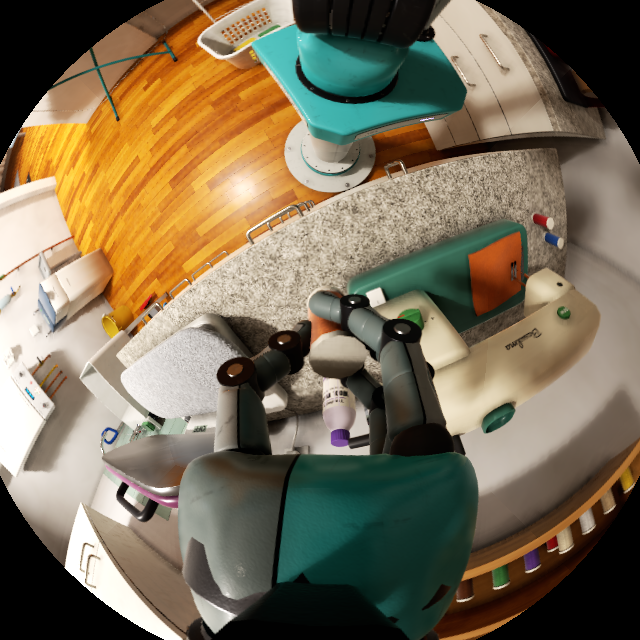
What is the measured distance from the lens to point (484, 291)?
32.6 centimetres

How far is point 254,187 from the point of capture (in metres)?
1.018

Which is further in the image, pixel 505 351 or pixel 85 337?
pixel 85 337

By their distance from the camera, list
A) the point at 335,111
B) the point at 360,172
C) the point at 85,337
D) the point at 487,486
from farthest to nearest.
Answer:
1. the point at 85,337
2. the point at 360,172
3. the point at 487,486
4. the point at 335,111

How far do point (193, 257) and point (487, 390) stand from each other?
1573 mm

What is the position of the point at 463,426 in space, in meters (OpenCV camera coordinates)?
(0.166, 0.123, 0.188)

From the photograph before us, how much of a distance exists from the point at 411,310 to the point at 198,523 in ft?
0.945

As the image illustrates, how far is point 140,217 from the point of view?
41.18 inches

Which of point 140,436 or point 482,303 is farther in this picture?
point 140,436

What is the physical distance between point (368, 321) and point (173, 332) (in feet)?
1.872

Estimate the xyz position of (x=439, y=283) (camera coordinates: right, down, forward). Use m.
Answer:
(0.207, -0.063, 0.328)

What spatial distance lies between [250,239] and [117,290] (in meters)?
1.977

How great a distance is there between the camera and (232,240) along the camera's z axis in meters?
1.191

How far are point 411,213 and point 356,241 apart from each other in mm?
114

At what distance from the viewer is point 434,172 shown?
27.4 cm

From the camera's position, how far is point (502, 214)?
11.55 inches

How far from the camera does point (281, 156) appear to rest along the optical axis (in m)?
0.922

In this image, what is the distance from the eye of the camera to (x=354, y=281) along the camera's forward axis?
1.213 ft

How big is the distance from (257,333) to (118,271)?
1.878m

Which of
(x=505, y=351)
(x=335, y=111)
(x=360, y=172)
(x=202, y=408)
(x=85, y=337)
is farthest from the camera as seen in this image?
(x=85, y=337)

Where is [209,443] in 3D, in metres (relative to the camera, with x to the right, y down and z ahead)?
(-0.221, 0.247, 0.340)

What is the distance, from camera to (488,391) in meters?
0.165
